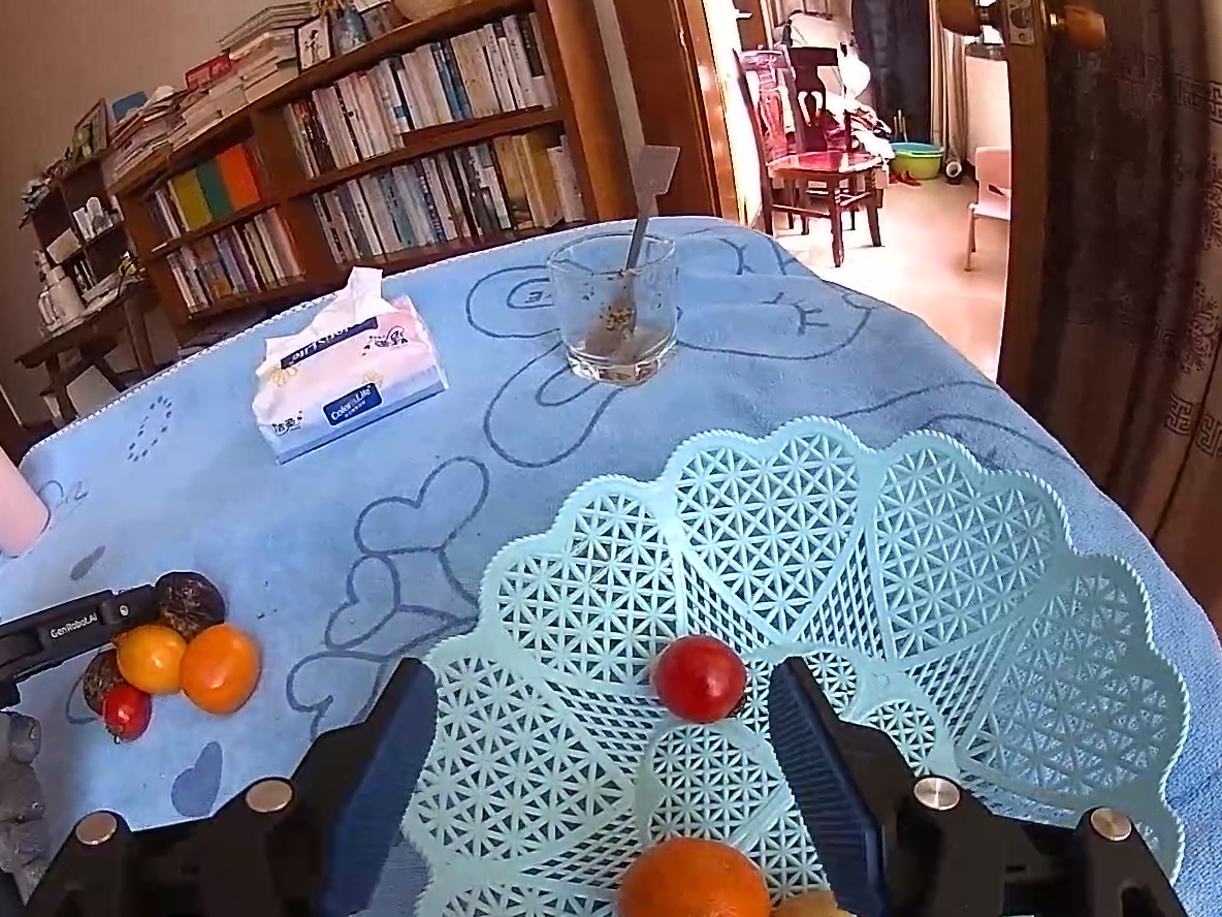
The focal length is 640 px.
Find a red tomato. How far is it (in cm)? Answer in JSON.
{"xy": [698, 673], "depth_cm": 18.9}
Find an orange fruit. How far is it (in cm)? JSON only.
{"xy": [693, 902], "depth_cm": 13.1}
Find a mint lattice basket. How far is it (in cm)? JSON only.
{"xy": [927, 580], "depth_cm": 19.4}
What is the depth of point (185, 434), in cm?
45.1
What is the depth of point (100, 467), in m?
0.460
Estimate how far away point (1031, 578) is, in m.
0.164
